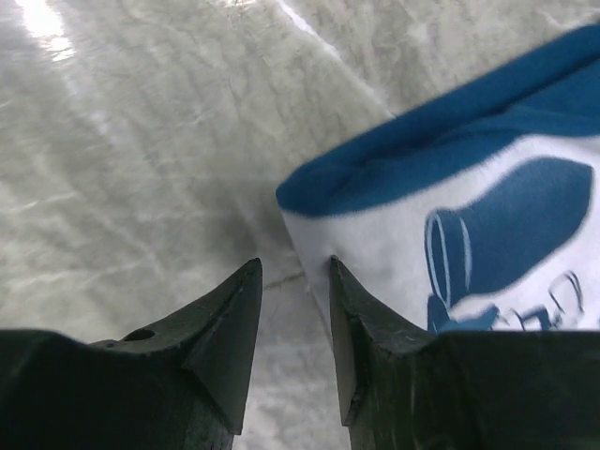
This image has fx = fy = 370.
The distance between the lens and the spot at (440,52) is 137 millimetres.
The distance between the lens and the spot at (172,154) is 128 millimetres.
The distance between the lens and the spot at (432,179) is 121 millimetres.
The distance between the lens and the spot at (419,193) is 123 millimetres.
The distance between the lens and the spot at (156,62) is 115 millimetres.
The distance between the lens and the spot at (232,378) is 95 millimetres.
Seen from the camera, the spot at (208,413) lies at a depth of 75 millimetres.
The distance of the spot at (156,62) from the spot at (172,154) is about 30 millimetres.
